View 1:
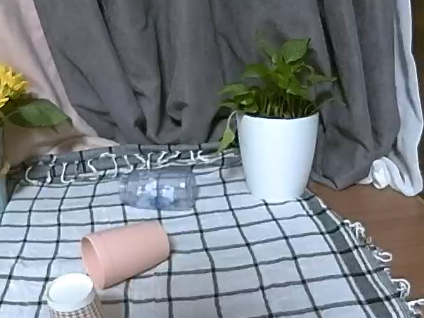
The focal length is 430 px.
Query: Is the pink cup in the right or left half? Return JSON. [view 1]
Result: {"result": "left"}
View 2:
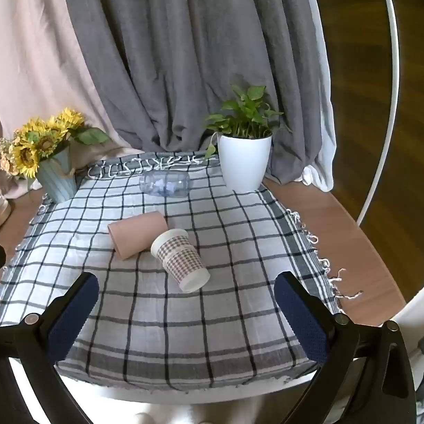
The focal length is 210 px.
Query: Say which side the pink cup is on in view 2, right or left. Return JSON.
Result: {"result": "left"}
